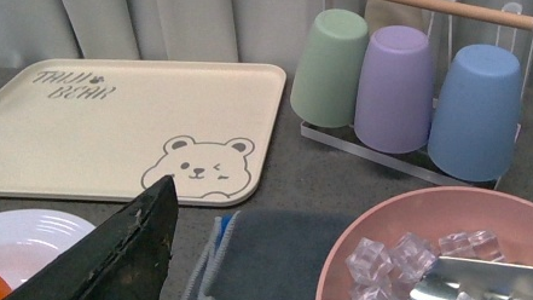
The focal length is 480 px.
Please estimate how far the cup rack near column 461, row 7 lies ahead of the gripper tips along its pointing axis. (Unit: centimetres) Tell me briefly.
37.2 cm more.
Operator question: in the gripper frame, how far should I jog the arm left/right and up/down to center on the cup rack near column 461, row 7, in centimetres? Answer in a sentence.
Shift 12.4 cm to the right and 10.6 cm down.
